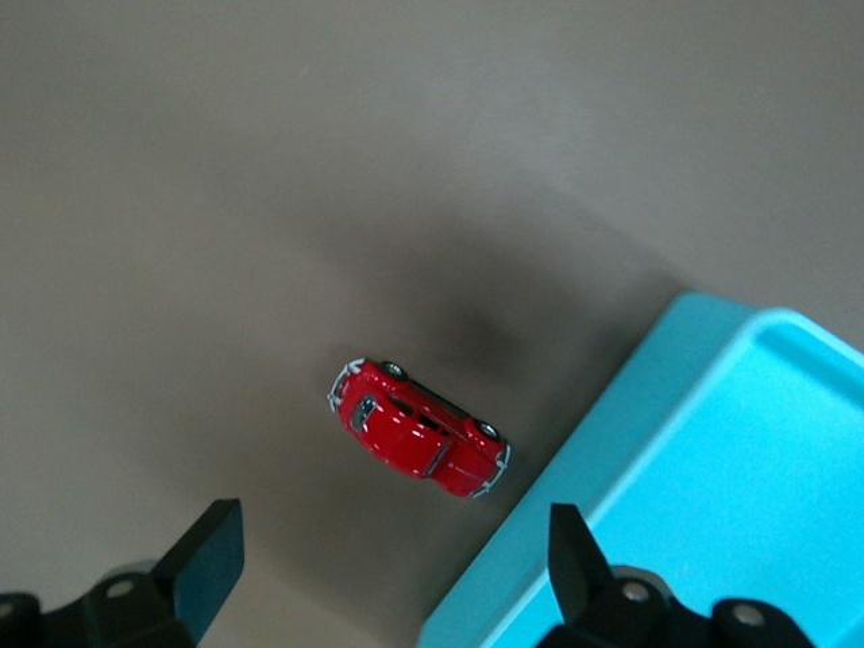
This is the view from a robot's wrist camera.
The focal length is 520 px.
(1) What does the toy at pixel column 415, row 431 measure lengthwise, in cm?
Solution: It comes to about 11.4 centimeters.
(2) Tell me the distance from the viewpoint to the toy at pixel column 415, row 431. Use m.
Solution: I'd estimate 0.291 meters.
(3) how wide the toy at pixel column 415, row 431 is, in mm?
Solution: That'd be about 50 millimeters.
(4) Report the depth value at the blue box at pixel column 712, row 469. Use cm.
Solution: Estimated at 31.5 centimeters.
